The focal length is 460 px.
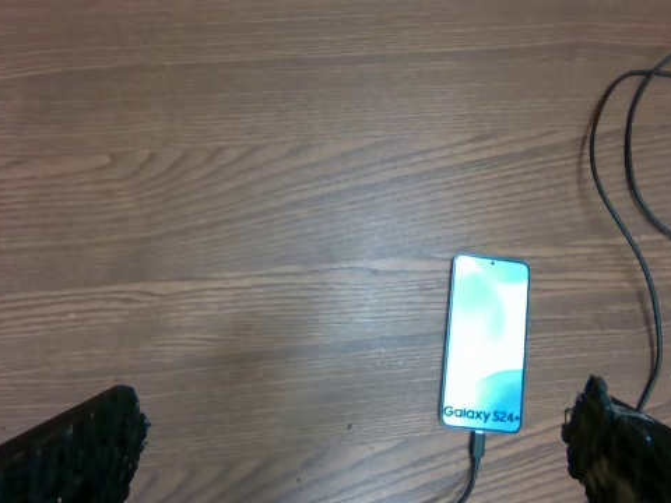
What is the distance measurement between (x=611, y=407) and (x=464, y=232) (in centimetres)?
36.4

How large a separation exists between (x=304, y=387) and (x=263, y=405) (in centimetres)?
3.8

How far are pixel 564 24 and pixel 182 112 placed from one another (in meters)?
0.417

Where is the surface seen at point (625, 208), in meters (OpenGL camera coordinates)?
(0.300, 0.044, -0.449)

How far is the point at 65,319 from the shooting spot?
40.7cm

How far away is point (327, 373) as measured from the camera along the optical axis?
1.340ft

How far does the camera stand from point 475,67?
468 millimetres

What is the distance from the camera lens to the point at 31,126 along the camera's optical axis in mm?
436

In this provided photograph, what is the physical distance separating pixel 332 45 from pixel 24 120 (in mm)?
299

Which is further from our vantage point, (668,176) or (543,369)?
(668,176)

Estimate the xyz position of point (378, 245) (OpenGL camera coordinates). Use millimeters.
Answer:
(41, 6, -430)

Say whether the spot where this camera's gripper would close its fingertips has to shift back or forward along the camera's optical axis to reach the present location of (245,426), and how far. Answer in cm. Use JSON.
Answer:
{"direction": "forward", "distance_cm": 30.3}

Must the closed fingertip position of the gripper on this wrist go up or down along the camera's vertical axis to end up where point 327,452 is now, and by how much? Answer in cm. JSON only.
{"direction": "down", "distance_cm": 14.2}

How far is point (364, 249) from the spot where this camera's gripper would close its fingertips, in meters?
0.337

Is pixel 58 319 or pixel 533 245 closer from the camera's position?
pixel 58 319

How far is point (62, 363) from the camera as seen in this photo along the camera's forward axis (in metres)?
0.401

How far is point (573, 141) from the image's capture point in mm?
459

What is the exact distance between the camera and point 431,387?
410 mm

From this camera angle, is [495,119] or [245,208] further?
[495,119]

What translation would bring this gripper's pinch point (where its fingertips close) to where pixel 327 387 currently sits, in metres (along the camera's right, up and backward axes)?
(-0.011, -0.088, -0.311)

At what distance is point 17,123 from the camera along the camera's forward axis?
436 millimetres

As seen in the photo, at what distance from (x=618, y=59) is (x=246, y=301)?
0.473 m

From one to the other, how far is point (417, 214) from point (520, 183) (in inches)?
4.46

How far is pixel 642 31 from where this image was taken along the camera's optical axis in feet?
1.595

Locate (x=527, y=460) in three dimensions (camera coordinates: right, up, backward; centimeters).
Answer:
(17.6, -19.2, -40.3)
